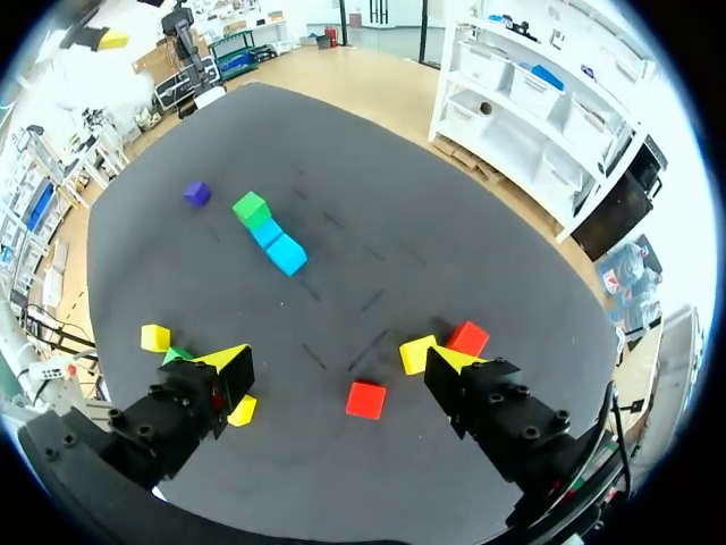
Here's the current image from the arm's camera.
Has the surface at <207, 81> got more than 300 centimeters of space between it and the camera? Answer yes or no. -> No.
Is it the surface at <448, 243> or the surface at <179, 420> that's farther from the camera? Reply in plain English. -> That's the surface at <448, 243>.
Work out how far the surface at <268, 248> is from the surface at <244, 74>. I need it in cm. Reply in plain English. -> 356.8 centimeters or so.
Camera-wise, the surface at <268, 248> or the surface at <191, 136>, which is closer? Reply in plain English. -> The surface at <268, 248> is nearer.
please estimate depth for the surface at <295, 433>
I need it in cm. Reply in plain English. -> Close to 19.6 centimeters.
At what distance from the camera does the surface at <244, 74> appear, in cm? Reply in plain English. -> That's 229.9 centimeters.
